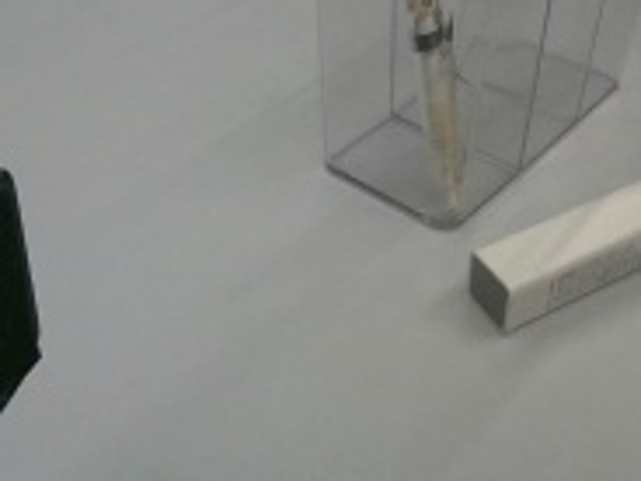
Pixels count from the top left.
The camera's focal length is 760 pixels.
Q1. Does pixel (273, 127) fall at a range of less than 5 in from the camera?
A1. no

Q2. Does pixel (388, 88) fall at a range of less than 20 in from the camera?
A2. yes

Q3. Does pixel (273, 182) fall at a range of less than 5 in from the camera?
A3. no

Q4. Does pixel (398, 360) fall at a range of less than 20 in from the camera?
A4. yes

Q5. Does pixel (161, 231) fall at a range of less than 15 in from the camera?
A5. yes

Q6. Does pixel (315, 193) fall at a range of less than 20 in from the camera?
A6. yes

